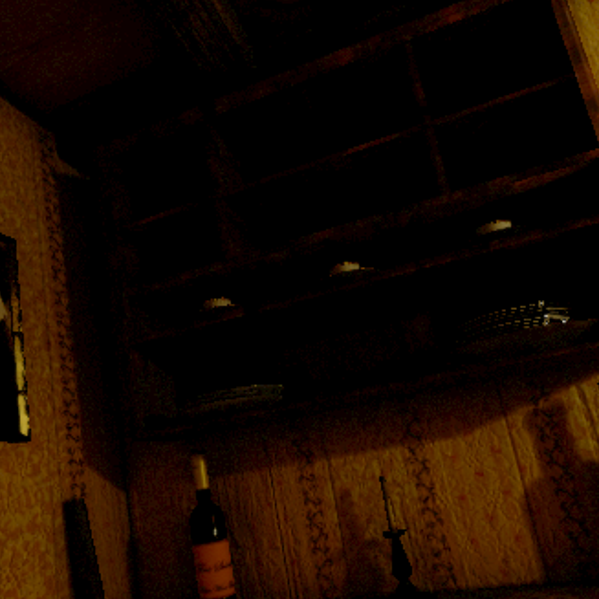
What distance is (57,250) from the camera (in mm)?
1878

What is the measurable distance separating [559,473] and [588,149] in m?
0.82

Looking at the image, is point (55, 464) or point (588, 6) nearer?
point (55, 464)

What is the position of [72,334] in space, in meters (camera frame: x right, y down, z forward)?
(-0.75, 0.12, 1.83)

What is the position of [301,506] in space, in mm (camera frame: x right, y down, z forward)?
(-4, 631, 1747)

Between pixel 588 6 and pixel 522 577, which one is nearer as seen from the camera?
pixel 522 577

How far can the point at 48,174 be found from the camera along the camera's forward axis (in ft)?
6.37

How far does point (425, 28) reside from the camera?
1659 mm

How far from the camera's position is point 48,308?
5.73ft

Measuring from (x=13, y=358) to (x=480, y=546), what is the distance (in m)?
1.37

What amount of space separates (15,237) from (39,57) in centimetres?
55

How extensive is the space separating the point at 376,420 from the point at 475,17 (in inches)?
44.0

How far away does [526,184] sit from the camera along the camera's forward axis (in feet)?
5.05

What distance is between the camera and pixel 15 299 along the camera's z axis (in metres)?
1.58

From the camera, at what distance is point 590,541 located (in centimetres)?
155

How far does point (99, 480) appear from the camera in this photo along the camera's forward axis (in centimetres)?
177

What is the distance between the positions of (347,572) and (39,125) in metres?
1.76

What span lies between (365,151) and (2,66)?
3.69ft

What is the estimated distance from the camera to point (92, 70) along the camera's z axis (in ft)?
6.05

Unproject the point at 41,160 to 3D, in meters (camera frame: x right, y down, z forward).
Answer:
(-0.88, -0.47, 1.92)
